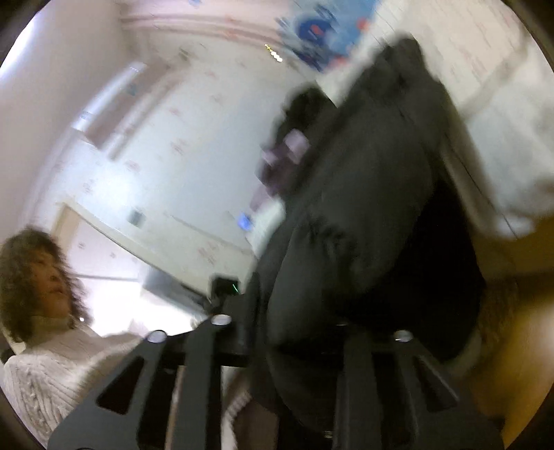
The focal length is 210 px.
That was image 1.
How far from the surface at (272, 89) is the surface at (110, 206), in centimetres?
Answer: Best guess: 156 centimeters.
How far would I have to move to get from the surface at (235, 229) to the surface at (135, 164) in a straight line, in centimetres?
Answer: Roughly 88 centimeters.
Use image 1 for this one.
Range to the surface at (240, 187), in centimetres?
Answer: It's 136 centimeters away.
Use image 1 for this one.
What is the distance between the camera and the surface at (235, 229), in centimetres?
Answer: About 133 centimeters from the camera.
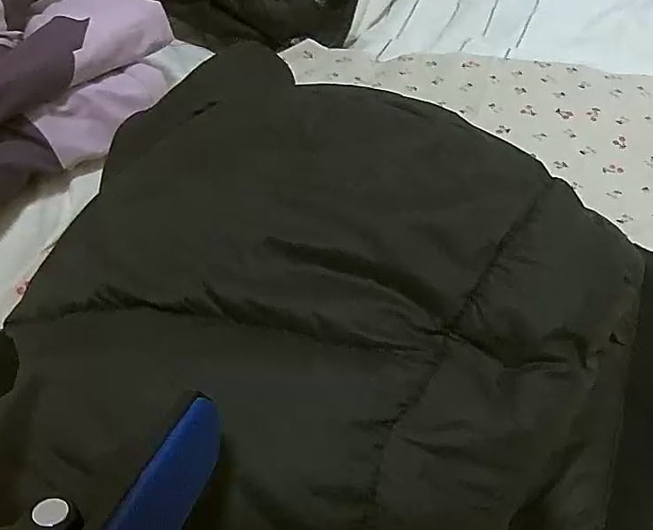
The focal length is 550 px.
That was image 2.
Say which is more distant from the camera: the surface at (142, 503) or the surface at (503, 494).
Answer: Farther: the surface at (503, 494)
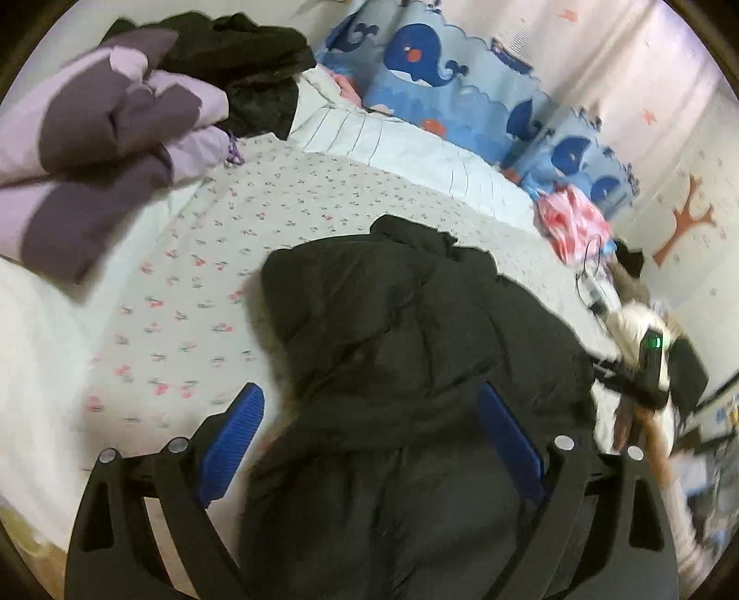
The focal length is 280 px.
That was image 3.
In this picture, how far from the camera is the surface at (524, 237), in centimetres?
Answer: The depth is 77 centimeters.
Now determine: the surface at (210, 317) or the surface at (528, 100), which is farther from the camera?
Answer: I think the surface at (528, 100).
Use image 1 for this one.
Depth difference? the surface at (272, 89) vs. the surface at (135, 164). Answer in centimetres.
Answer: 27 centimeters behind.
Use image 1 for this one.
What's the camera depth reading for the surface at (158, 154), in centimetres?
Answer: That's 127 centimeters.
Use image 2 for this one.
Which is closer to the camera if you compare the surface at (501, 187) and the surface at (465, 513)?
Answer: Should be the surface at (465, 513).
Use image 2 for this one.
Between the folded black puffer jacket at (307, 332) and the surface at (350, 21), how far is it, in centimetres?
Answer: The distance is about 61 centimeters.
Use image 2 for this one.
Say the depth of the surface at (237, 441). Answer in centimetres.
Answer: I'd say 14 centimeters.
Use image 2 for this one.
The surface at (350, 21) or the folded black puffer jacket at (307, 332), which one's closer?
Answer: The closer one is the folded black puffer jacket at (307, 332).
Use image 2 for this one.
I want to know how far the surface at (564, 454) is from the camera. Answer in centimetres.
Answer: I'd estimate 16 centimeters.
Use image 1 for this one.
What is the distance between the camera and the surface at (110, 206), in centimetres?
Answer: Roughly 118 centimeters.
